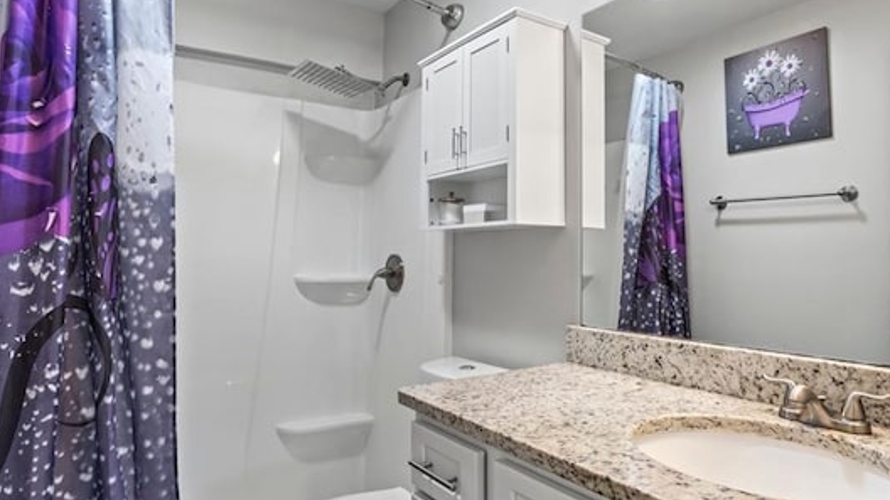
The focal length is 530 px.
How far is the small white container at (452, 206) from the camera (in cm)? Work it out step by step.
Endpoints: (450, 191), (450, 224)
Real size ~ 11.2 cm
Apparent size = 224 - 191 = 33 px
Depth = focal length * real size / apparent size = 530 * 11.2 / 33 = 179.9 cm
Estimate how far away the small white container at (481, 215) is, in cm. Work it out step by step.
Endpoints: (462, 213), (504, 213)
Real size ~ 13.0 cm
Apparent size = 504 - 462 = 42 px
Depth = focal length * real size / apparent size = 530 * 13.0 / 42 = 164.0 cm
